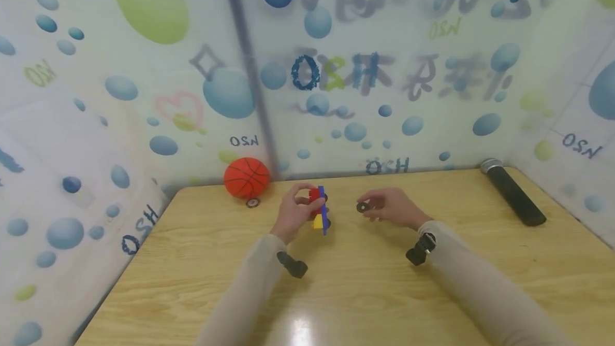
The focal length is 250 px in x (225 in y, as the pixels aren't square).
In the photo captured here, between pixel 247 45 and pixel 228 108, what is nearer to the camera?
pixel 247 45

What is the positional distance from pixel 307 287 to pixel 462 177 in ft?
1.759

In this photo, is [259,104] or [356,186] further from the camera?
[356,186]

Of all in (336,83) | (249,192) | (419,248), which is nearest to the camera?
(419,248)

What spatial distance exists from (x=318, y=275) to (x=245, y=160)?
0.356 m

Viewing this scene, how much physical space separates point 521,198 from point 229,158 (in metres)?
0.743

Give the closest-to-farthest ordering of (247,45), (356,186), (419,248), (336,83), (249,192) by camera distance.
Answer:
(419,248), (247,45), (336,83), (249,192), (356,186)

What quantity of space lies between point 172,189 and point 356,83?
2.024 ft

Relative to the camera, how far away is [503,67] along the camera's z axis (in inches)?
21.38

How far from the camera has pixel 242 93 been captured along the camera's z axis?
572mm

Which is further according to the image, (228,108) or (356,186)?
(356,186)

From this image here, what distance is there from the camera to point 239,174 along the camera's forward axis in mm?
627

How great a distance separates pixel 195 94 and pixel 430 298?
26.52 inches

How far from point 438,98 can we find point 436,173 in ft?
0.803

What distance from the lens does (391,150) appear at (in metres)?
0.685

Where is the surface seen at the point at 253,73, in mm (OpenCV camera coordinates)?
(-119, -243, 540)

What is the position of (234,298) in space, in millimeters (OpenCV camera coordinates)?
(-108, 206, 368)

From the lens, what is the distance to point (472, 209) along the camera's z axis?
1.912 ft

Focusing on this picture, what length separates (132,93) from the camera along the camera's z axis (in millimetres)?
571

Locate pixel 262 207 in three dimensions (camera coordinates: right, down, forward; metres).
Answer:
(-0.121, 0.103, 0.663)

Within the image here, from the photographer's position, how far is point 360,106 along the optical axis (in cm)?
60.6

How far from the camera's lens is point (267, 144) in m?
0.677

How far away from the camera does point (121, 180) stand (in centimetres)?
55.8
